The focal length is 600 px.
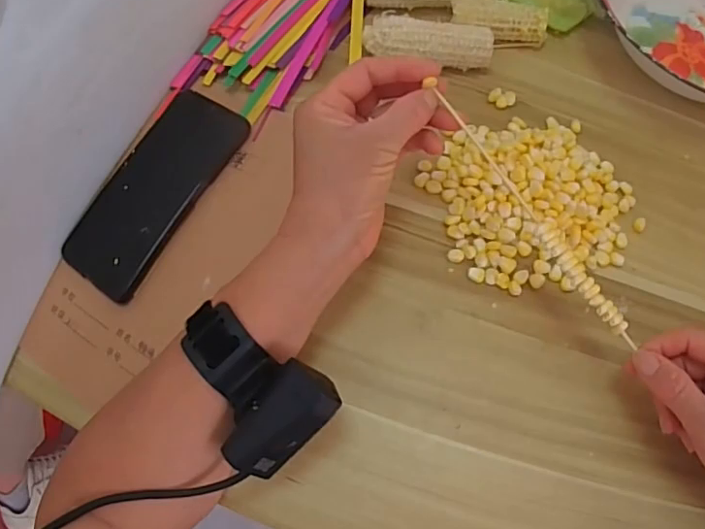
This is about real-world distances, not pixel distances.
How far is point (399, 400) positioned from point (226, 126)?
9.71 inches

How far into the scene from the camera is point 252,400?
31.3 centimetres

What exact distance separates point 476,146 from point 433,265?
0.095 metres

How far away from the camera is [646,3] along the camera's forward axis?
0.472 m

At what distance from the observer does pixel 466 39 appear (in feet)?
1.436

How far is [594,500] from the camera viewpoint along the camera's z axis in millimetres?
321

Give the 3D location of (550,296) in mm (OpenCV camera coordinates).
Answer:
(133, 22, 387)

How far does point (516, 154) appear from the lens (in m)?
0.411

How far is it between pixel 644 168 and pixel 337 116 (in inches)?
9.69

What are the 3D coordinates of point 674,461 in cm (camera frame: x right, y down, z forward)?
(20.1, 13.0, 32.7)

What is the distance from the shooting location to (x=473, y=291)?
389 millimetres

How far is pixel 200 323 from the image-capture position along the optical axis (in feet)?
1.070

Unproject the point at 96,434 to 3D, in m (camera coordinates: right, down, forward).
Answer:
(-0.156, 0.095, 0.318)

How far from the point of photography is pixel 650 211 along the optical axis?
40.4 cm

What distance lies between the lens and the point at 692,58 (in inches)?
17.73
